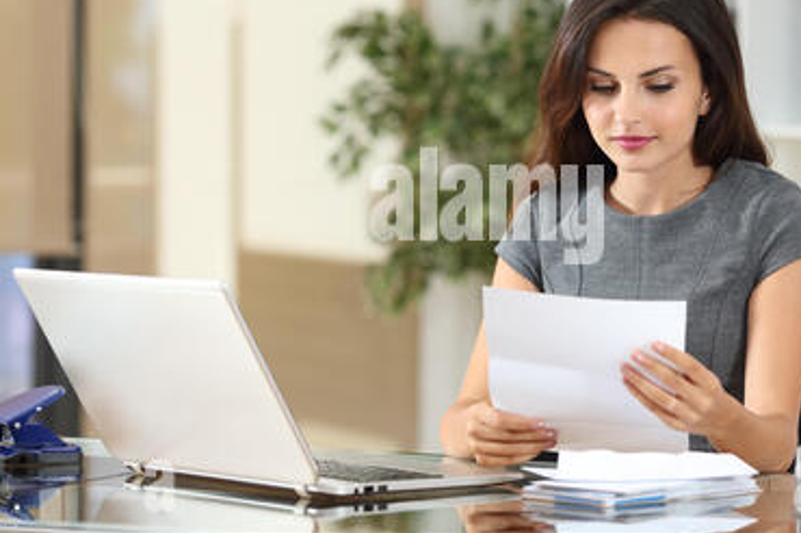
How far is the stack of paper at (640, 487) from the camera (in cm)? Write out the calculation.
Opposite edges: (524, 486), (759, 486)
Actual size: about 28.6 cm
Size in pixels = 759 - 524 = 235 px
Focal length: about 2880 px
Distance from the camera = focal length * actual size / size in pixels = 2880 * 28.6 / 235 = 350.5 cm
